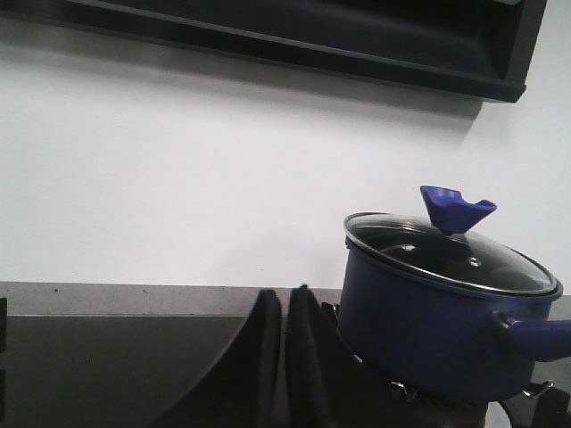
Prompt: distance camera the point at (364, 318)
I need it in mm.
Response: Somewhere near 337 millimeters.

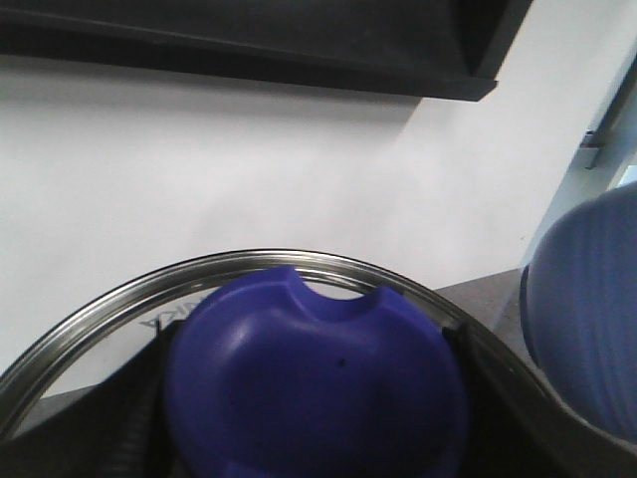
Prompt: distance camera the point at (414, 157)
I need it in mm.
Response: Somewhere near 557 millimeters.

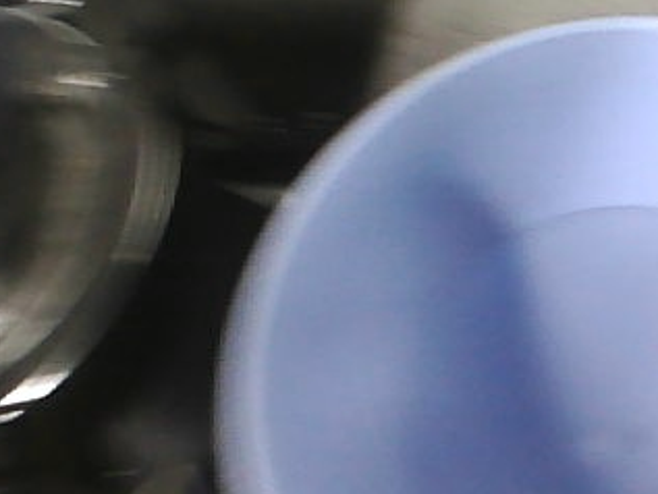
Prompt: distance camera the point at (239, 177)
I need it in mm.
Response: Somewhere near 324 millimeters.

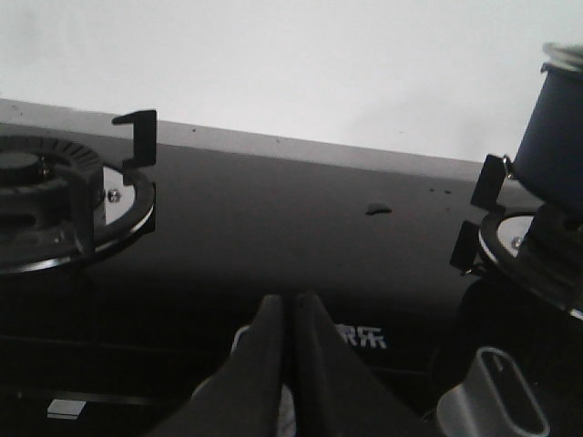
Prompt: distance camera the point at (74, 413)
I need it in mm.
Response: Somewhere near 183 millimeters.

